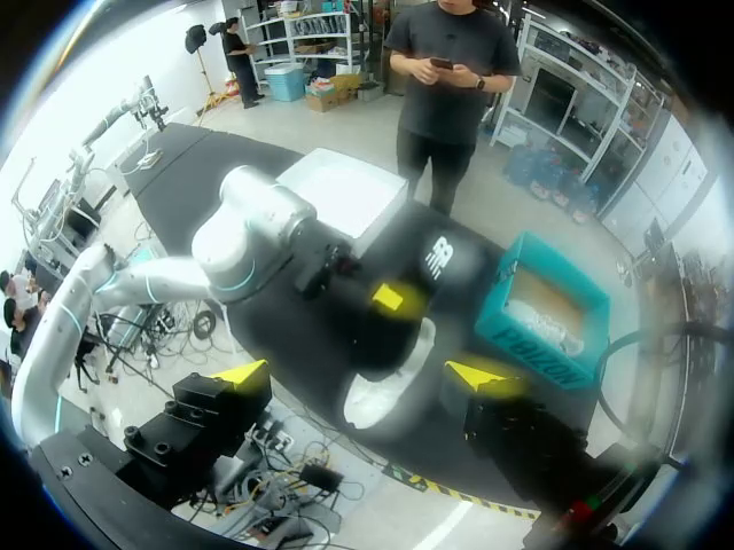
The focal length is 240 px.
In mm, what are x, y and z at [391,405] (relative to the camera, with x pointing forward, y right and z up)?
(481, 71, -282)

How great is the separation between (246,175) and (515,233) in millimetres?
2003

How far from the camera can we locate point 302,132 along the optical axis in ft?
7.97

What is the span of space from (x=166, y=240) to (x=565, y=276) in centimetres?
147.3

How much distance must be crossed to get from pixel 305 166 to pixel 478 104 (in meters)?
0.71

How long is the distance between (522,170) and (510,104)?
2.942 ft

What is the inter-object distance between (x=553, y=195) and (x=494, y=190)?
2.436ft

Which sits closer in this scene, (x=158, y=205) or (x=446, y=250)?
(x=446, y=250)

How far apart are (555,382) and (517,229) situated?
1605 mm

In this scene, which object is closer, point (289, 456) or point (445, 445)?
point (445, 445)

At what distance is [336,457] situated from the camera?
0.96 meters

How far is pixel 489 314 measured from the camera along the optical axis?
514 millimetres

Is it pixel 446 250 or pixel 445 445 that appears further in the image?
pixel 445 445

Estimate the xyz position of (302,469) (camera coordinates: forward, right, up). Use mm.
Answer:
(910, -287, -963)

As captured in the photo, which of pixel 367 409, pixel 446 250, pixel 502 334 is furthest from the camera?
pixel 502 334

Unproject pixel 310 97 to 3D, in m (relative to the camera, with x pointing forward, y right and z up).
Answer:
(2.519, -0.652, 2.387)

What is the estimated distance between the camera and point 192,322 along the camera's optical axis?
1.40 m

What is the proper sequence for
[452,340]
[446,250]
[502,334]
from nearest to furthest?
[446,250] → [502,334] → [452,340]

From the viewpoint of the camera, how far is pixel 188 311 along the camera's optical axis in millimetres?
1438

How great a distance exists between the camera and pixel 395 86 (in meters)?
2.94

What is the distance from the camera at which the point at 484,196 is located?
1.87 meters

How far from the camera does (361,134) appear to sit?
2.33m

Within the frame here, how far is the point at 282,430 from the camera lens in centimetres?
101.3
